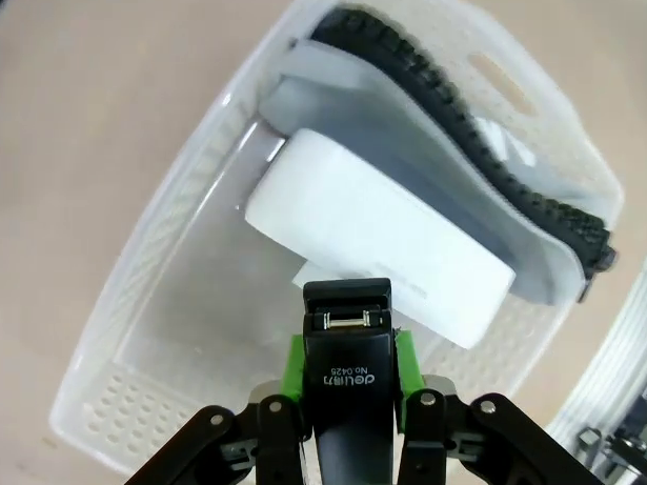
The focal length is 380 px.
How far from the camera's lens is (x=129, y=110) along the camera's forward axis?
0.20 meters

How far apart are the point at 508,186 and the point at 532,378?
0.25 m

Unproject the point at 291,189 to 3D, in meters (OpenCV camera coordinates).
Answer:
(-0.013, -0.021, 0.154)

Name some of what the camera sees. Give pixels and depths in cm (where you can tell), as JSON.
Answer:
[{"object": "white perforated basket", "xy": [124, 335]}, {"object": "small black stapler", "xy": [346, 377], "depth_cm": 11.3}, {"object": "grey zip pouch", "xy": [449, 187], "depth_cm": 15.7}]

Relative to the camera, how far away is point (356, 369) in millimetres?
113

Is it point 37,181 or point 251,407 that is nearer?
point 251,407

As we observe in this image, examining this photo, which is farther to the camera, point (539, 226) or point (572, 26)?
point (572, 26)

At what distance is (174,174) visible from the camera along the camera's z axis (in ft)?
0.46

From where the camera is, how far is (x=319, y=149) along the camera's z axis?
6.04 inches

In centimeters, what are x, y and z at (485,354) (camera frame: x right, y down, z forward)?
(10.3, 7.1, 22.1)

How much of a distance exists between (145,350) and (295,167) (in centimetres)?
15.5

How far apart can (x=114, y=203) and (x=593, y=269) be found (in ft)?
0.87

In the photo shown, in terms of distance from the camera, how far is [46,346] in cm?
20.5

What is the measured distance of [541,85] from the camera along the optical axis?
16.3cm

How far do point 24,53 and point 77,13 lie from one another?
4.4cm

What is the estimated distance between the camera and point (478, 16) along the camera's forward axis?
5.97 inches

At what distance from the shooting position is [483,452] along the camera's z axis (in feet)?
0.29

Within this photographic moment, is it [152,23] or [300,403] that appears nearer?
[300,403]
